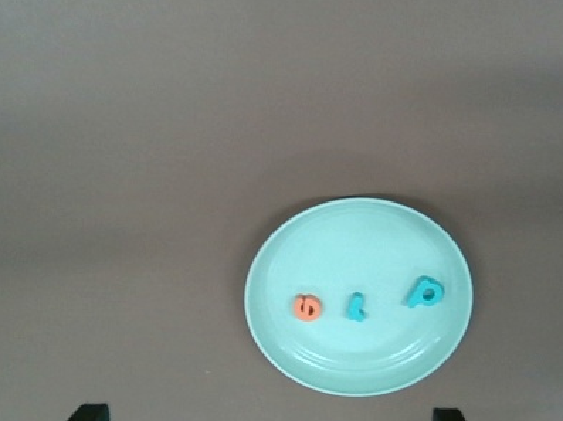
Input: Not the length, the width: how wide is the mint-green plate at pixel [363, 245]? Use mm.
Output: 197
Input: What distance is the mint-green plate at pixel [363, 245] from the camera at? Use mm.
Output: 480
